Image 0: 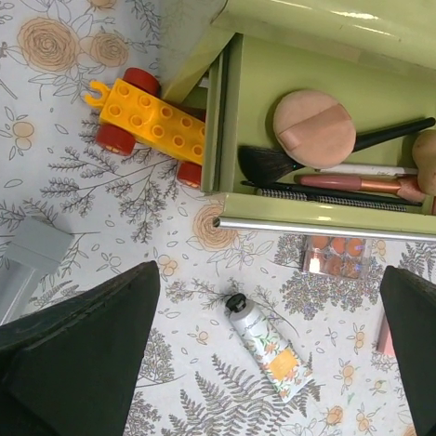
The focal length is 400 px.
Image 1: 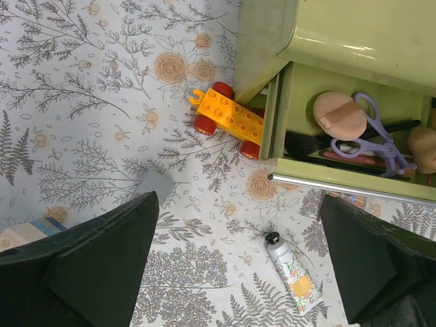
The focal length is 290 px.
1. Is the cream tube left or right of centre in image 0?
Right.
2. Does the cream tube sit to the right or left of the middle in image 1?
Right.
